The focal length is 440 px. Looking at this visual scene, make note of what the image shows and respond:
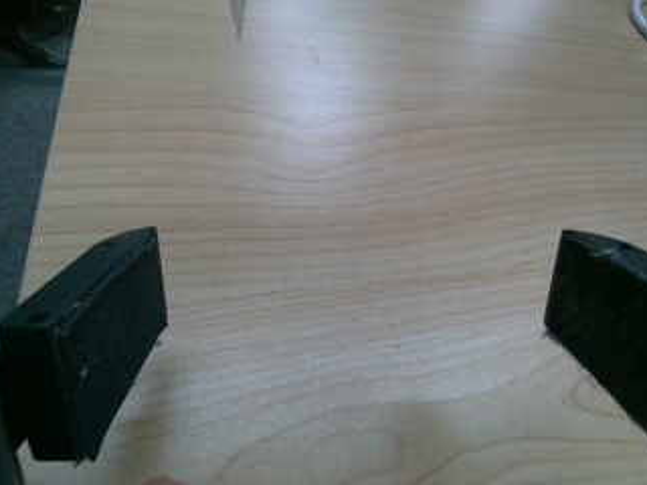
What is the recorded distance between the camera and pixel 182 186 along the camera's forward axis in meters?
0.145

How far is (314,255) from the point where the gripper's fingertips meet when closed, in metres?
0.026

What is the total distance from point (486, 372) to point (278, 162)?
9.7cm

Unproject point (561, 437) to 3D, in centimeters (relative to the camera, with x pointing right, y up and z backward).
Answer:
(6.3, -5.2, -11.7)

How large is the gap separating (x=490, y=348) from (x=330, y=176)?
0.078 m

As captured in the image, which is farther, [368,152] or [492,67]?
[492,67]

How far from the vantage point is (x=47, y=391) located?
60 mm

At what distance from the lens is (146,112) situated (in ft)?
0.536

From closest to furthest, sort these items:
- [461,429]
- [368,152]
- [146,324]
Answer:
[146,324], [461,429], [368,152]

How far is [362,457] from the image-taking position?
10.4cm

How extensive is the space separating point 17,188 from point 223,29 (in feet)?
3.196

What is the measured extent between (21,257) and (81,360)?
965 mm

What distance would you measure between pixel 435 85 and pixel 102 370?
0.634 feet

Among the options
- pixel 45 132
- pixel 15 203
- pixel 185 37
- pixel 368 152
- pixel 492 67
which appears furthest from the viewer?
pixel 45 132

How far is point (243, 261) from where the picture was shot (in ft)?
0.431

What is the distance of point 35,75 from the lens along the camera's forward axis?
1193mm

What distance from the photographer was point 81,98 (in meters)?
0.161

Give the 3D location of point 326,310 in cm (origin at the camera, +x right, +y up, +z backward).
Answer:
(0.1, -2.0, -12.7)

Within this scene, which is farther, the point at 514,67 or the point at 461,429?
the point at 514,67

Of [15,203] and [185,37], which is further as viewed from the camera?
[15,203]

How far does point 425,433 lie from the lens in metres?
0.111

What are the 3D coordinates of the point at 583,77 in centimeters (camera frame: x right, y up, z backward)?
(14.4, 9.2, -24.6)

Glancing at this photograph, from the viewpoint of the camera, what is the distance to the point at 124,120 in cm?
15.9

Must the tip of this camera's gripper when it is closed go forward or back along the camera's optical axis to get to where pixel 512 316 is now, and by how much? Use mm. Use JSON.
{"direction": "forward", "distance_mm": 24}

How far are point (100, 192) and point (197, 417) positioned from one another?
0.078 meters

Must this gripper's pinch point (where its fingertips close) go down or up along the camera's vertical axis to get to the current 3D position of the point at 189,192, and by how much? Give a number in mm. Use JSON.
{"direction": "up", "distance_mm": 24}

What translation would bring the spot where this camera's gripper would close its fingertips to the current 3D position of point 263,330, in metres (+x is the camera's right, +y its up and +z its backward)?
(-0.023, -0.016, -0.006)
